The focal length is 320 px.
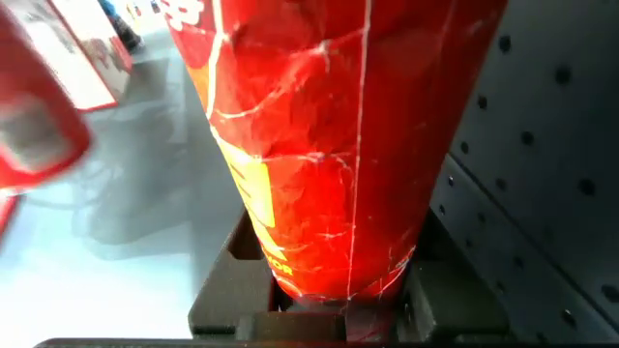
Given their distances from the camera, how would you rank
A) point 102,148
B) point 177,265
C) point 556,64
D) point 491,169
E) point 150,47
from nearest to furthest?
1. point 556,64
2. point 491,169
3. point 177,265
4. point 102,148
5. point 150,47

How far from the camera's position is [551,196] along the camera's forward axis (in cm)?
12.2

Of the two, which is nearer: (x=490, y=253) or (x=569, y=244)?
(x=569, y=244)

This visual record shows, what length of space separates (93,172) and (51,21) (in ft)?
0.452

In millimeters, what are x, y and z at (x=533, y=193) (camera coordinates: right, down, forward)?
(93, 9, 130)

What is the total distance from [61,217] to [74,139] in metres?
0.107

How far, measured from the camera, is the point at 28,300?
208 millimetres

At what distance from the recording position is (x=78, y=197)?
266 mm

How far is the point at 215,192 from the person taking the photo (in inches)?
10.01

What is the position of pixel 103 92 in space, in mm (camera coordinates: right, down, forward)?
(-214, -85, 338)

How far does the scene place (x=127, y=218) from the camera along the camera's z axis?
24.5cm

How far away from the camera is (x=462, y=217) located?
0.180 meters

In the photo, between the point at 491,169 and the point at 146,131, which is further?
the point at 146,131

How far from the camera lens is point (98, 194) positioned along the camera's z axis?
26.7cm

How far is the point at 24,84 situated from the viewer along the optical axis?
161 mm

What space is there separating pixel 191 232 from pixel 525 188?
202 mm

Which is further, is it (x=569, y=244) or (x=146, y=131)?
(x=146, y=131)

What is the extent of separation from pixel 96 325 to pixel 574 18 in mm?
271

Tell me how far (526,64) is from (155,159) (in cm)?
28.0

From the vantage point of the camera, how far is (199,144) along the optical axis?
0.981 ft

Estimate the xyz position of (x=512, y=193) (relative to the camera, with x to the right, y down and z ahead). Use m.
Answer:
(0.091, 0.009, 0.141)

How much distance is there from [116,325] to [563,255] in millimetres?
231

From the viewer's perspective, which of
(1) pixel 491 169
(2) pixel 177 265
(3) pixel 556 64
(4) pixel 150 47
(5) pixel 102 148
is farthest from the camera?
(4) pixel 150 47
